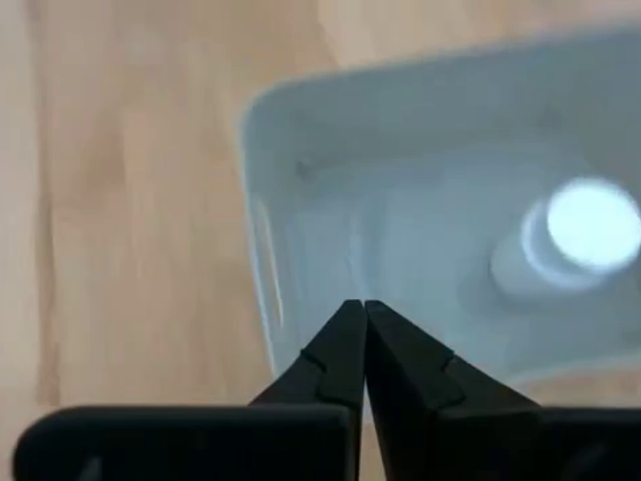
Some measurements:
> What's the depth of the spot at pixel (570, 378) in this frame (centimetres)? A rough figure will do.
approx. 21 cm
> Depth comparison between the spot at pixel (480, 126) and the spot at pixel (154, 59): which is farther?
the spot at pixel (154, 59)
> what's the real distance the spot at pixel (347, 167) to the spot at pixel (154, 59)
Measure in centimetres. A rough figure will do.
approx. 14 cm
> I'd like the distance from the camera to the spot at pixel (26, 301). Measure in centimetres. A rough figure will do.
approx. 22 cm
